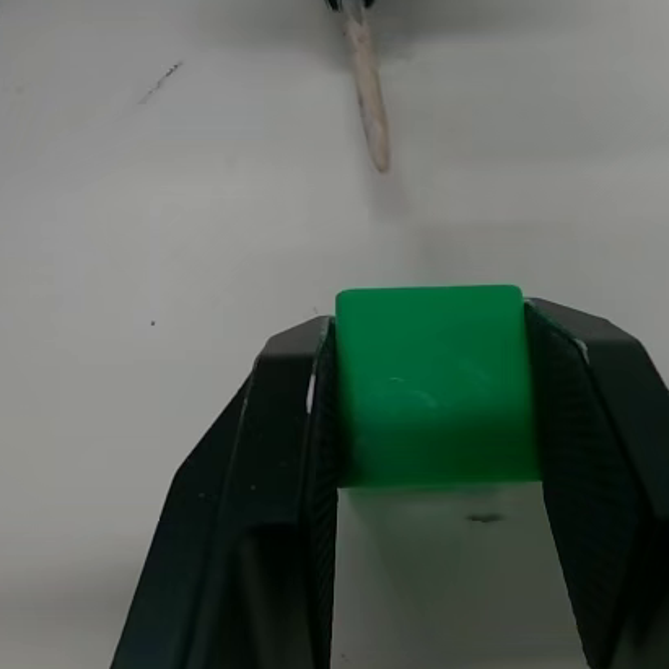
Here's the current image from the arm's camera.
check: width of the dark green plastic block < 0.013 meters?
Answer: no
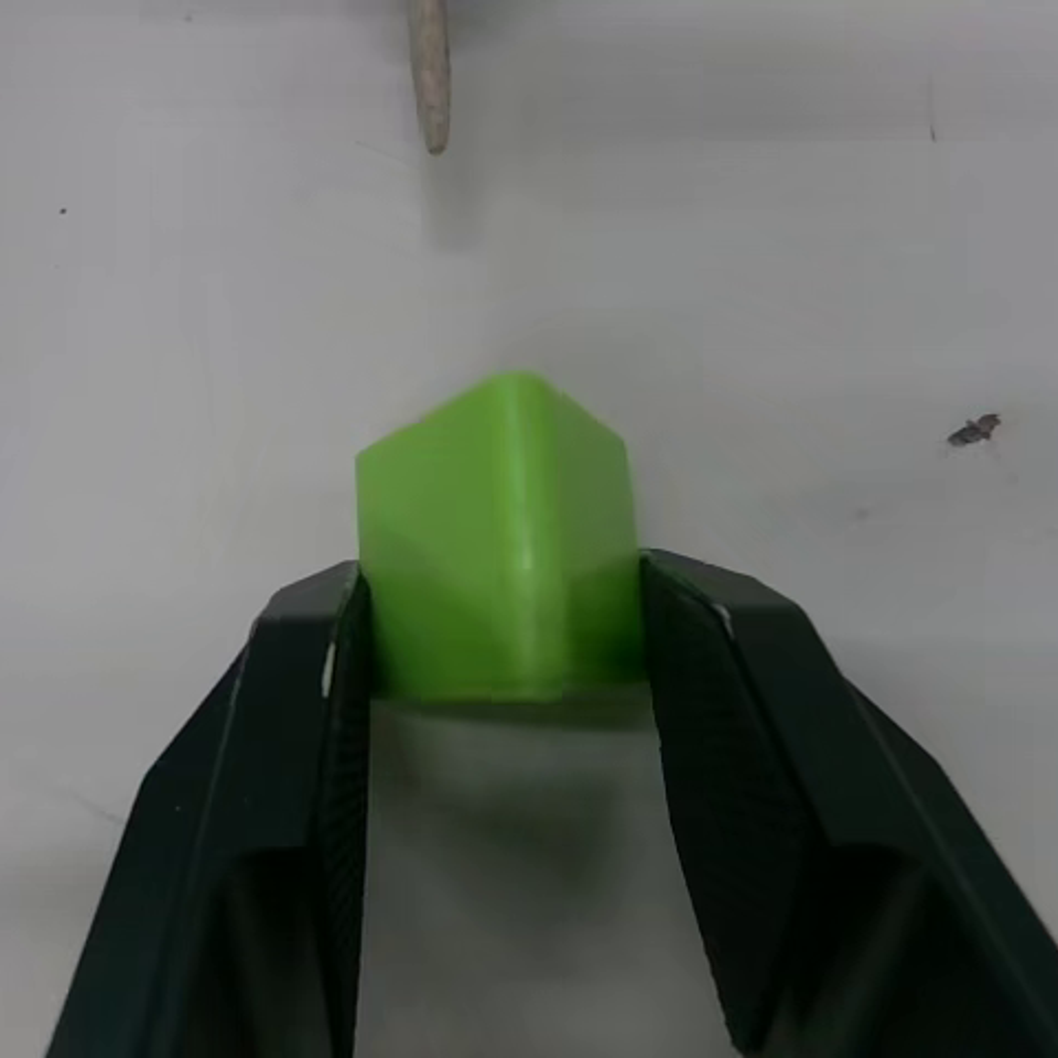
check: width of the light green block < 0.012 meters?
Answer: no
